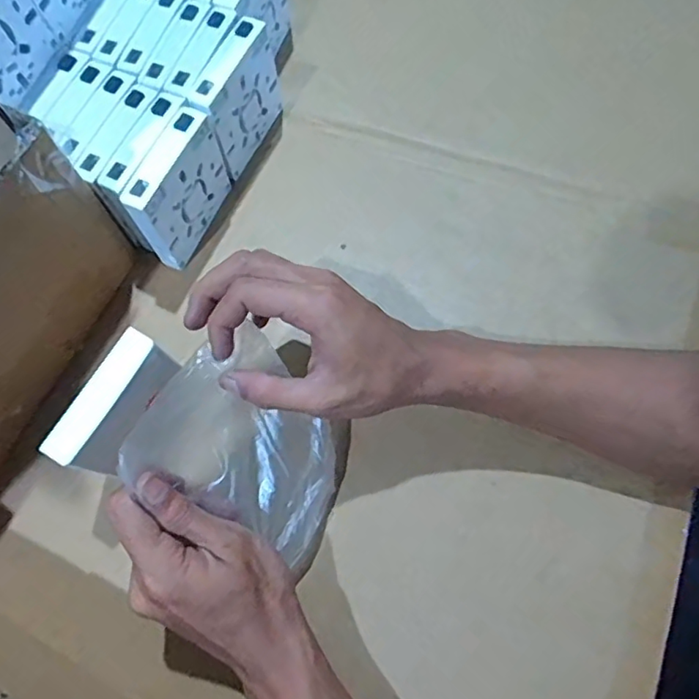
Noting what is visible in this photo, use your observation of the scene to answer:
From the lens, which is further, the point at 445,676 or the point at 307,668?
the point at 445,676

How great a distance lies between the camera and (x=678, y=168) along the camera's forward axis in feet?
1.524

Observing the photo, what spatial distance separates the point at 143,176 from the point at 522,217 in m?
0.287

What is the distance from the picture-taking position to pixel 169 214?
0.407 metres

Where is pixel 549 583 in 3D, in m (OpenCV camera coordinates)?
(0.129, 0.151, 0.374)

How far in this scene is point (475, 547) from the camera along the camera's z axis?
1.252 feet

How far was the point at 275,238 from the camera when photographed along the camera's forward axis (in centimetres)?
44.9

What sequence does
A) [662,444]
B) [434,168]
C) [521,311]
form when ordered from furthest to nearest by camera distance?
[434,168] → [521,311] → [662,444]

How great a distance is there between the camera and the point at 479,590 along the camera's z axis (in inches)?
14.74

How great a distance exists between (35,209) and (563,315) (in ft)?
1.182

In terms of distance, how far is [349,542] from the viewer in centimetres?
38.1

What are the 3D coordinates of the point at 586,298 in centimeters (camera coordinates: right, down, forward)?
(17.7, -3.8, 43.4)

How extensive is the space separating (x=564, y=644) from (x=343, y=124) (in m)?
0.428

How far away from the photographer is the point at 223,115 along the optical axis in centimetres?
42.1

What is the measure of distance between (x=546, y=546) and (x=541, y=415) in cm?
9.5

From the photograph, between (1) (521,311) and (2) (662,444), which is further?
(1) (521,311)

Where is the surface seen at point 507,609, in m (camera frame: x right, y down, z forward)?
(0.101, 0.167, 0.371)

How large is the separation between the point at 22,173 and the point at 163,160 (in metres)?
0.095

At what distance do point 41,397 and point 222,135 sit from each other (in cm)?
23.5

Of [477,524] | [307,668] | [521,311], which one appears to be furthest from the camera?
[521,311]

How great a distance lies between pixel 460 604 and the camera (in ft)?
1.221

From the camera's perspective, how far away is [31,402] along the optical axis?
402 mm
